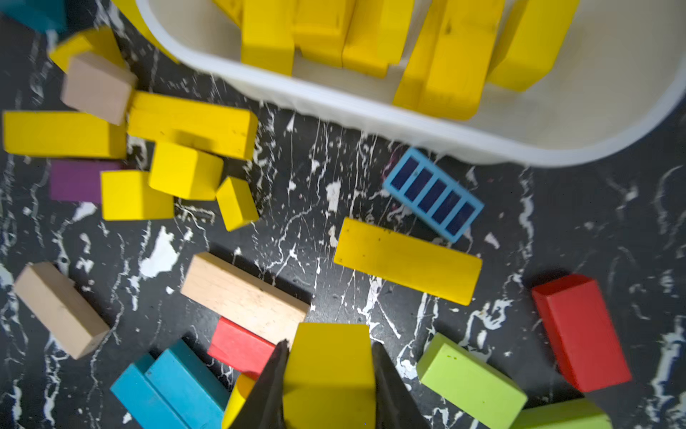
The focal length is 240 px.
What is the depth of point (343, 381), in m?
0.075
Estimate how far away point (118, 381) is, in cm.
18.2
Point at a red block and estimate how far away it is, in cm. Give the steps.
Position in the image: (241, 349)
Edges: (229, 366), (248, 330)
Size in the image = √((248 - 229)² + (366 - 330)²) = 41 px
True size ≈ 2.9 cm
Depth = focal length × true size / size in the image = 240 × 2.9 / 41 = 17.0 cm
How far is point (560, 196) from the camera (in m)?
0.157
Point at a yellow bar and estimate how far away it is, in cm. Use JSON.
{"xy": [408, 260], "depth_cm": 15.5}
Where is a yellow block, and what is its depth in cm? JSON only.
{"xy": [329, 368], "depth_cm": 7.9}
